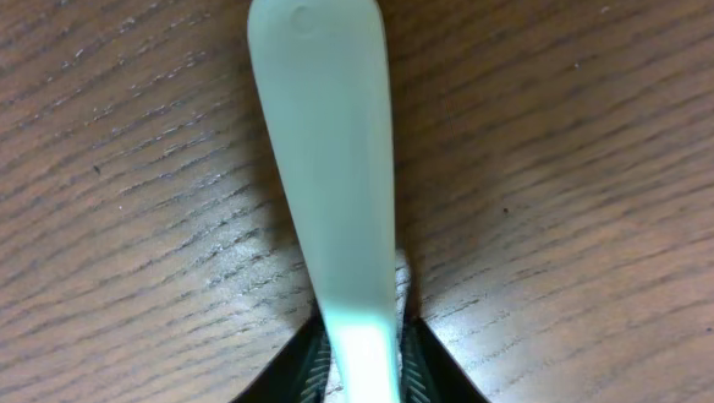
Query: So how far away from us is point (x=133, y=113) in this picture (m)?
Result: 0.074 m
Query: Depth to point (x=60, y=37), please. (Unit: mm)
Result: 69 mm
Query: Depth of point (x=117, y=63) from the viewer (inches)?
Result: 2.8 in
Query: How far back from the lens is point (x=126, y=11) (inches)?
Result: 2.6 in
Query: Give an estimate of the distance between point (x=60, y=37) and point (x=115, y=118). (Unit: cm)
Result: 1.5 cm
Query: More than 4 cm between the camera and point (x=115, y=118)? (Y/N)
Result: Y
